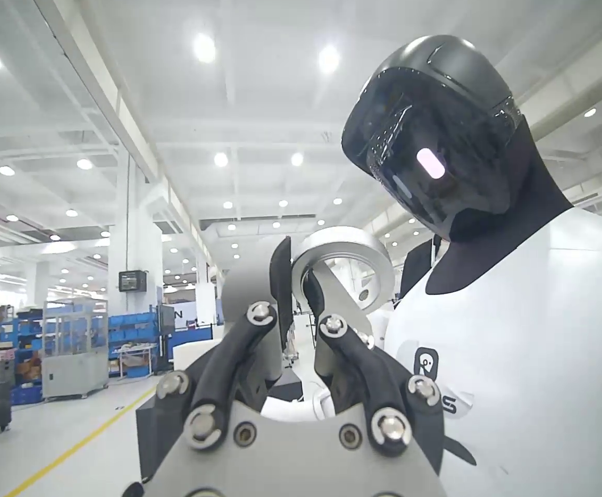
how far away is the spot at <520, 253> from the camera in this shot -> 22.4 cm
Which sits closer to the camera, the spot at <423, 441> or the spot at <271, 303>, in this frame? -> The spot at <423, 441>
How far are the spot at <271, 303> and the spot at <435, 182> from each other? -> 27.3 cm
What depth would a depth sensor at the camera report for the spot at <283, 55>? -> 397.0 cm
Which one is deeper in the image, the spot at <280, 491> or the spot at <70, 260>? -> The spot at <70, 260>
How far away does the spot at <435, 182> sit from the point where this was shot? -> 28.9 cm
